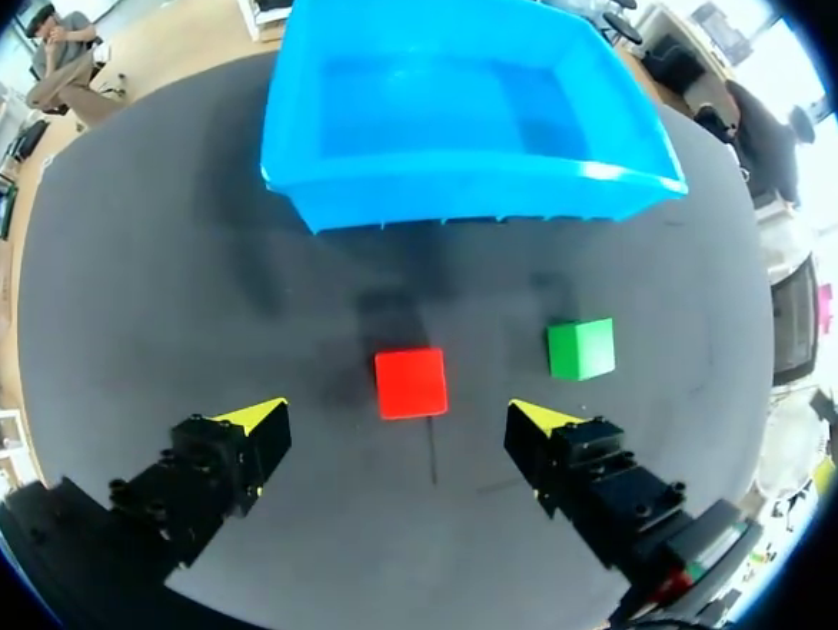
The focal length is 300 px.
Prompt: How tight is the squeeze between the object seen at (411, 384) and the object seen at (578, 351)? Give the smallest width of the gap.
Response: around 2.7 in

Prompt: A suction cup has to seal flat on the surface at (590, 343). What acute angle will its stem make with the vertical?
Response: around 2 deg

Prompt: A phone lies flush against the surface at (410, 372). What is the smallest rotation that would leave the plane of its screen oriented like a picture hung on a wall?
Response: around 87 deg

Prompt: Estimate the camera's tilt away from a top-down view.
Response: around 9 deg

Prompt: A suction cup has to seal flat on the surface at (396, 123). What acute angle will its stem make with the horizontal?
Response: around 88 deg

